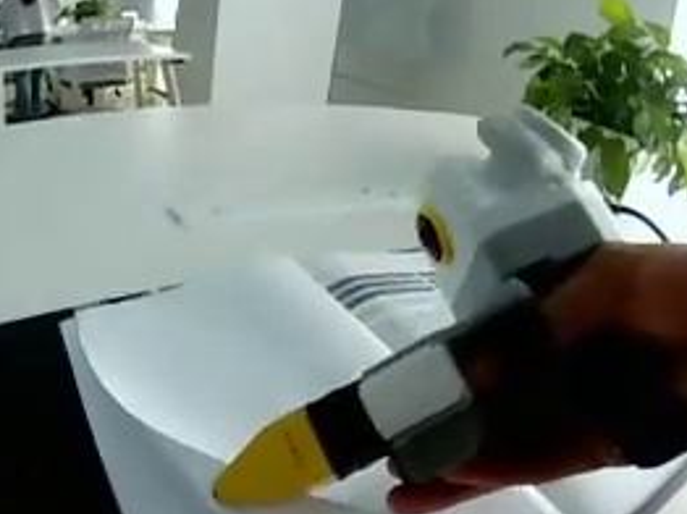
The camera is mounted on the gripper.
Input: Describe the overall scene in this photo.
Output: A hand-like device with a yellow tip reaches over white sheets of paper and a striped cloth-like item on a white table. A leafy green plant stands at the upper right, and another desk is visible in the bright room behind.
Input: What's the depth to the surface at (454, 266)? Measure in metres. Just the number.
Output: 0.23
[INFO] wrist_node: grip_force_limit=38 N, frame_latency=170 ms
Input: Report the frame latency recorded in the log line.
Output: 170 ms
Input: distance between the surface at (197, 93) and the potted plant at pixel (628, 85)? Measure in metres. Just the number.
Output: 2.50
Input: What's the front-to-back distance from the surface at (426, 313) to the potted plant at pixel (628, 85), relative to the camera? Measure in metres. Just the number.
Output: 0.40
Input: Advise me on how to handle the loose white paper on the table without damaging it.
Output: Lift it gently by the edge, without creasing it.
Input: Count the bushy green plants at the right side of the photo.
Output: There is one bushy green plant on the right.
